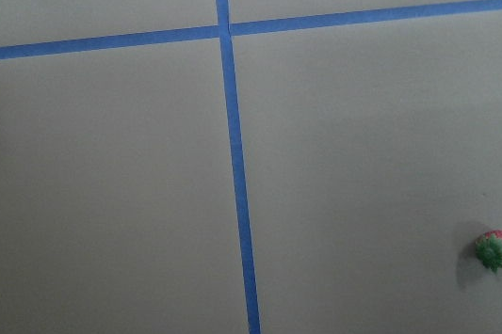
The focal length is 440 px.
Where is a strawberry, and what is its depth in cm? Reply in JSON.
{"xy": [495, 244], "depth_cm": 34.9}
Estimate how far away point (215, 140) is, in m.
0.366
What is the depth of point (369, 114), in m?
0.367
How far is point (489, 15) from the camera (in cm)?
36.4
